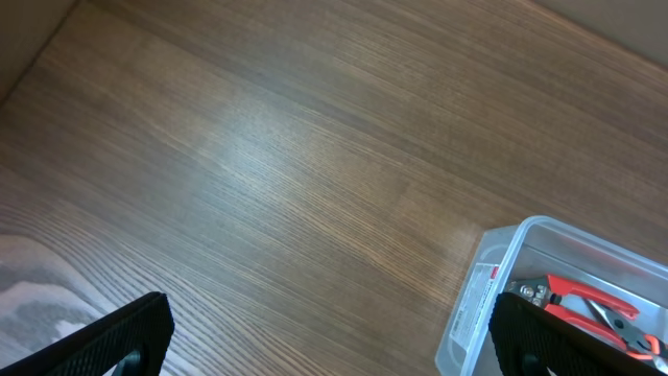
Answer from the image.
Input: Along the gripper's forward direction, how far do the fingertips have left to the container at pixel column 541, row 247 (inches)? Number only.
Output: 9.3
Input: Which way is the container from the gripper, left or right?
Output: right
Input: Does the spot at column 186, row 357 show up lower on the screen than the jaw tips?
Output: yes
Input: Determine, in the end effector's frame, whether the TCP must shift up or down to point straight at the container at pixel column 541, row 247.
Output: down
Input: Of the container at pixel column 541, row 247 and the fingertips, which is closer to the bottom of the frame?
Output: the fingertips
